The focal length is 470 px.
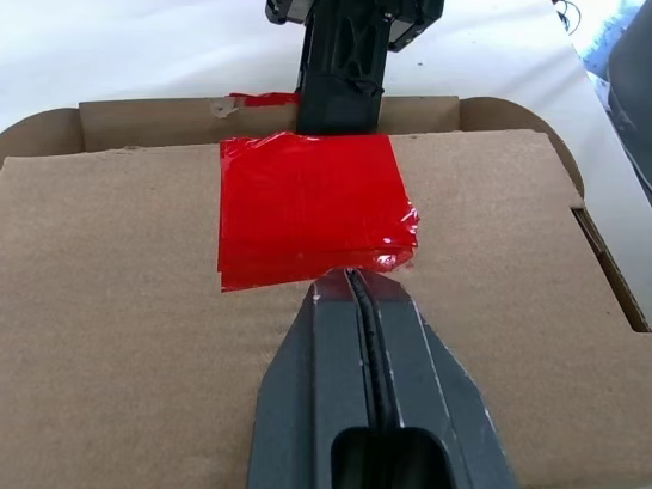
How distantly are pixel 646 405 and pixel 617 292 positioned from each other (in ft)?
0.090

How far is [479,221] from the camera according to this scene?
12.0 centimetres

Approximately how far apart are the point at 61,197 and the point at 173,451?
7.0cm

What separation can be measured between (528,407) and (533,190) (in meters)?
0.059

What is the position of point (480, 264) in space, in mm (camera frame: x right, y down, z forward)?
(37, 5, 113)

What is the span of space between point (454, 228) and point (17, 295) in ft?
0.335

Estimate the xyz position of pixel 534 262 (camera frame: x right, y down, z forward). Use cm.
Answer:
(5.0, 0.4, 11.4)

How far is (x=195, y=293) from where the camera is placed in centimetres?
10.3

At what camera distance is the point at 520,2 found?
1.004 ft

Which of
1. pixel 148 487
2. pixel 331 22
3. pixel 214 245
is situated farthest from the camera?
pixel 331 22

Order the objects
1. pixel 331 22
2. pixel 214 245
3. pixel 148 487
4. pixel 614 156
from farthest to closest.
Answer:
pixel 614 156, pixel 331 22, pixel 214 245, pixel 148 487

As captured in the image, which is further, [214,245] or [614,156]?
[614,156]

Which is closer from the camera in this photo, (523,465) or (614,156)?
(523,465)

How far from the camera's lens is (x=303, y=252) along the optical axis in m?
0.110

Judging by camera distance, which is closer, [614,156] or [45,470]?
[45,470]

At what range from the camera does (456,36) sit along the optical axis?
280 millimetres

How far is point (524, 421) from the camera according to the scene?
0.091m

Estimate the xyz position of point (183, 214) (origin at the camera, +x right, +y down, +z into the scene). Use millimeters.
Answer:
(-35, -7, 113)

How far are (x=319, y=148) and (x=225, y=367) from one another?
2.63 inches

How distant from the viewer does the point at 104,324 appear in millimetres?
98

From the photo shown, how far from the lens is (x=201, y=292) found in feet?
0.339

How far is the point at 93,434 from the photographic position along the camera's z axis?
3.30 inches

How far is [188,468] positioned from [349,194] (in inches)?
2.86
